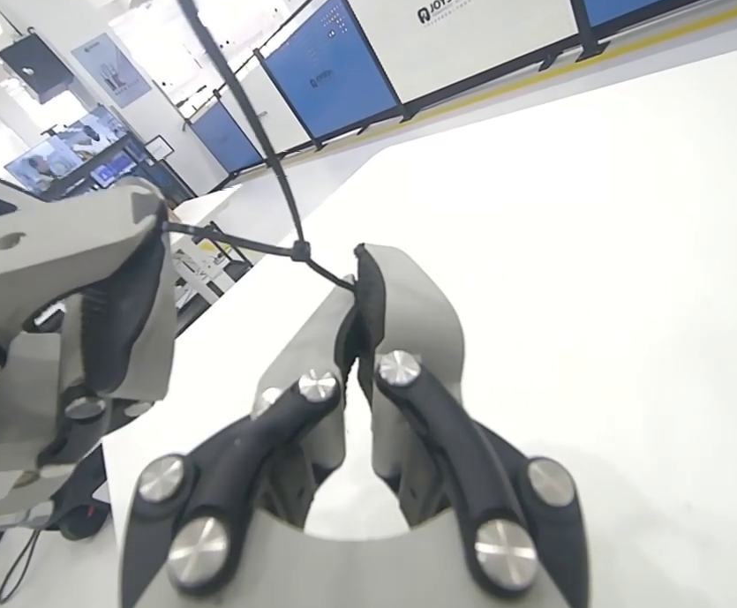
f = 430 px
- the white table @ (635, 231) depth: 0.24 m.
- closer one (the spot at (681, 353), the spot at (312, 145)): The spot at (681, 353).
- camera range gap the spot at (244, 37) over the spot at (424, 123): 3.09 m.
